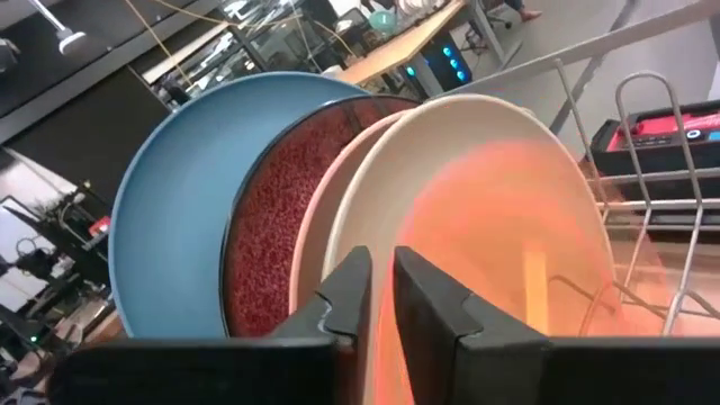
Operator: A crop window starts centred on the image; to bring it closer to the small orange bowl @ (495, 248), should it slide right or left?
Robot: right
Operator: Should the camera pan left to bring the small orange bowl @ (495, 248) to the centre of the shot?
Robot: no
